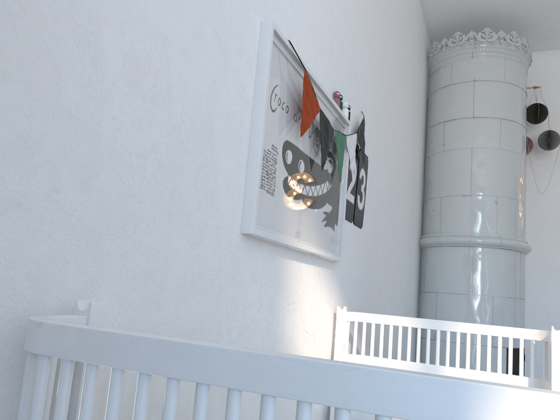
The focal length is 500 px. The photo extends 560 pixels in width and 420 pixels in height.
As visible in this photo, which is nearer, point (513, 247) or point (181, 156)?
point (181, 156)

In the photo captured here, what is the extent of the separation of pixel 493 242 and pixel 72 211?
3.11 m

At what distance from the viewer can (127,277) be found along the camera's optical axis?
0.75m

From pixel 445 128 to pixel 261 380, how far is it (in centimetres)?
349

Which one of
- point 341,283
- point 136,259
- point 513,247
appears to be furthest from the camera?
point 513,247

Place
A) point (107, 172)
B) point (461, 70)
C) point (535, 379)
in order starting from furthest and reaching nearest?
1. point (461, 70)
2. point (535, 379)
3. point (107, 172)

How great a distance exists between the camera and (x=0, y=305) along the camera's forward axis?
0.56m

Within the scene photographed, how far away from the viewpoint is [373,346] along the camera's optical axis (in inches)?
68.0

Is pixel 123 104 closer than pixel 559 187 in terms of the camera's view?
Yes

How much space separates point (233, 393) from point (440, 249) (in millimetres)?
3255

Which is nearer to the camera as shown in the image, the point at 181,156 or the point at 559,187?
the point at 181,156

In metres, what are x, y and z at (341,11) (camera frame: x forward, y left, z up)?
(1.76, -0.21, 0.69)

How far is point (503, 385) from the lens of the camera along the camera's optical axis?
0.34m

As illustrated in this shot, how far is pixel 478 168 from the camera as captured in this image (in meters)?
3.41

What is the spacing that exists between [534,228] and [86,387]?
396 cm

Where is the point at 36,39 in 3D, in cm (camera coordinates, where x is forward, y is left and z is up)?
(60, 29, 20)

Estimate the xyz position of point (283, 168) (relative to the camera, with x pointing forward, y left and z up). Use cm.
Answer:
(123, -1, 10)

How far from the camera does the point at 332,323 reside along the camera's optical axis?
5.62ft

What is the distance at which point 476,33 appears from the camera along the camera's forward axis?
12.6ft

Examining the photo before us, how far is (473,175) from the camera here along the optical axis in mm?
3414

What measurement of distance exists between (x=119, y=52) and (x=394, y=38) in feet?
7.22

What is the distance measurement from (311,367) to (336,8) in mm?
1546

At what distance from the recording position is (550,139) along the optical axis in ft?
11.9
